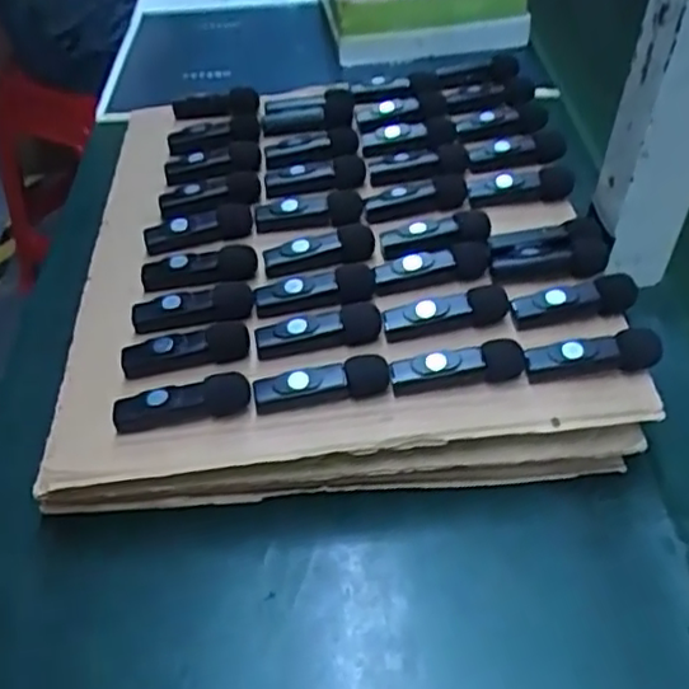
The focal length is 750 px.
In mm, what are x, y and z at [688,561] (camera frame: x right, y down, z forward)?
(157, 99, 343)

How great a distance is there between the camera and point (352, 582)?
354 mm

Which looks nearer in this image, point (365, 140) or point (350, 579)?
point (350, 579)

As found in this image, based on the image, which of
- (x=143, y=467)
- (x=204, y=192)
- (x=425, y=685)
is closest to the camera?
(x=425, y=685)

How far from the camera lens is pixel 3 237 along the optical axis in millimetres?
1735

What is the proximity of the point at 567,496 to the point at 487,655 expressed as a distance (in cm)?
8.9

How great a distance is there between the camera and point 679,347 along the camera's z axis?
16.97 inches

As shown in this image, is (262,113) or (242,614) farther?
(262,113)

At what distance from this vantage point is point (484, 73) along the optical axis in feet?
1.849

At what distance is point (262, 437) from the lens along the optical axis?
35.5 centimetres

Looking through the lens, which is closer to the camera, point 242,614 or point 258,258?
point 242,614

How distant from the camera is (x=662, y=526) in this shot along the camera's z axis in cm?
35.3

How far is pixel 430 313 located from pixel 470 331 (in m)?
0.023

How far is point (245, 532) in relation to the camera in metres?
0.373

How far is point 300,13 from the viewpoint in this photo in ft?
2.667

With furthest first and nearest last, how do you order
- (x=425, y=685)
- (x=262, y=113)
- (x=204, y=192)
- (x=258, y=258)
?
(x=262, y=113) > (x=204, y=192) > (x=258, y=258) > (x=425, y=685)

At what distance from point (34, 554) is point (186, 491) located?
0.081 metres

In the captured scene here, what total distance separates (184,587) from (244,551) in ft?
0.105

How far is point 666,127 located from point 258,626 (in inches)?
12.44

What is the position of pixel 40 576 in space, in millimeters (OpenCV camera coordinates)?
(-147, 112, 365)

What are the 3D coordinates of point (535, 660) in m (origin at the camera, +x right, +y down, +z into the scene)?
(0.081, 0.134, 0.320)

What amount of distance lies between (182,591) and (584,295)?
0.244m

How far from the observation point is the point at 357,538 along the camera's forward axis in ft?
1.218
